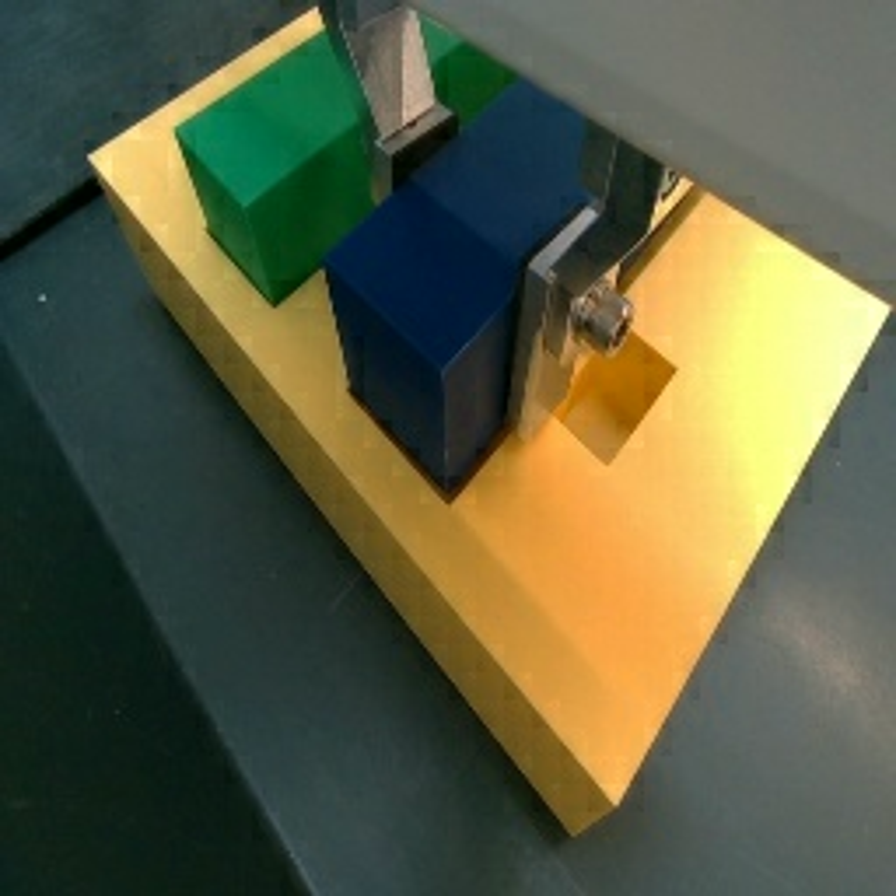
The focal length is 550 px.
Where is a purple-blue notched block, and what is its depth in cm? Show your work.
Position in the image: (425, 292)
Opposite edges: (347, 236), (514, 298)
Size in the image = sqrt((514 - 347)^2 + (298 - 236)^2) = 178 px
Actual size ≈ 3.9 cm
Depth = focal length * actual size / size in the image = 550 * 3.9 / 178 = 12.1 cm
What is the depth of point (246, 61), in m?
0.220
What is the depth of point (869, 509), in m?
0.187
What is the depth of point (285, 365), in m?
0.155
